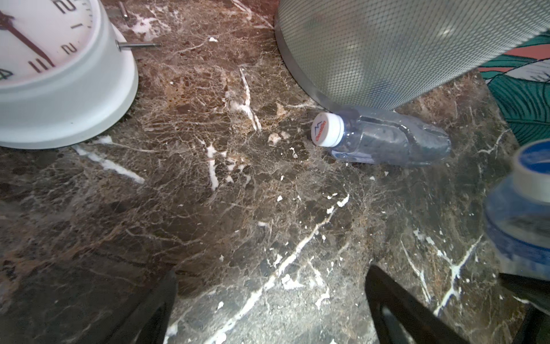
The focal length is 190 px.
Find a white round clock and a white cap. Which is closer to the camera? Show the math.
White round clock: at (69, 76), depth ≈ 10.8 cm
White cap: at (327, 125), depth ≈ 18.5 cm
Comparison: 10.8 < 18.5
Closer to the camera: white round clock
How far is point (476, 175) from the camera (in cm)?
34.0
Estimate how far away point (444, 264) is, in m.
0.251
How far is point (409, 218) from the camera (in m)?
0.250
